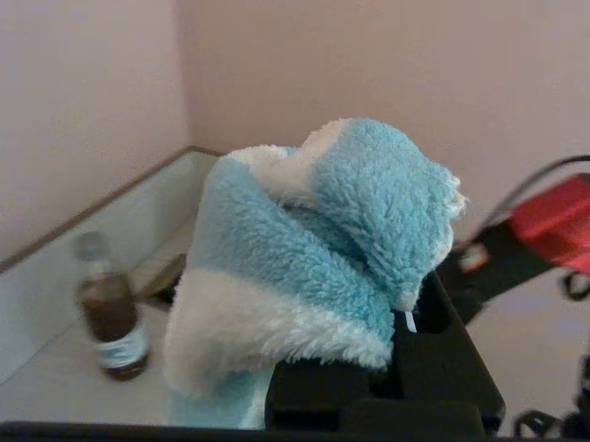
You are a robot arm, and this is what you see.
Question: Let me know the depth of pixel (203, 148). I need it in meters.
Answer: About 0.853 meters.

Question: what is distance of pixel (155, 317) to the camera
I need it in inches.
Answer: About 26.4 inches.

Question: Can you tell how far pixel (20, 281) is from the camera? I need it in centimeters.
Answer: About 56.4 centimeters.

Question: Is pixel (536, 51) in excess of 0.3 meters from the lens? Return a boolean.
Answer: True

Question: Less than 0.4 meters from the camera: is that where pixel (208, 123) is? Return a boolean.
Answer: False

